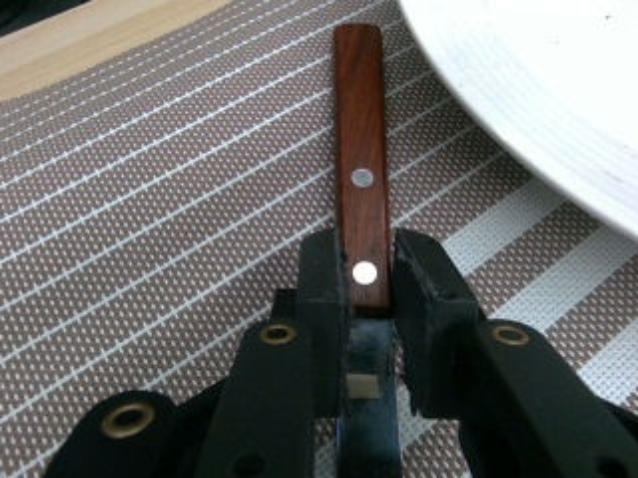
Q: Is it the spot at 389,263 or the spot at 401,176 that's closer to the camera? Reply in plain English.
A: The spot at 389,263 is nearer.
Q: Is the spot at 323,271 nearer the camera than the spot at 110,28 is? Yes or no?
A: Yes.
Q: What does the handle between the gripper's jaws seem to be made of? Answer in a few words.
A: Reddish-brown wood with metal rivets
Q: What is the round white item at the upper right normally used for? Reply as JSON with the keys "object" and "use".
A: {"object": "white plate or dish", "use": "holding or serving food"}
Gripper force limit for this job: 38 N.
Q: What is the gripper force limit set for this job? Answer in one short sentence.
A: The gripper force limit is 38 N.
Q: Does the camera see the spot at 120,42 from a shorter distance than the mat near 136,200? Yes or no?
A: No.
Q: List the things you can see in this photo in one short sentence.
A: I can see a black gripper, a utensil with a wooden handle, part of a white plate or dish, a striped woven mat and a pale wooden edge.
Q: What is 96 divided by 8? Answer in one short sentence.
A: 96 divided by 8 is 12.
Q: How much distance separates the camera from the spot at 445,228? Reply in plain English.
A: It's roughly 119 millimetres from the lens.
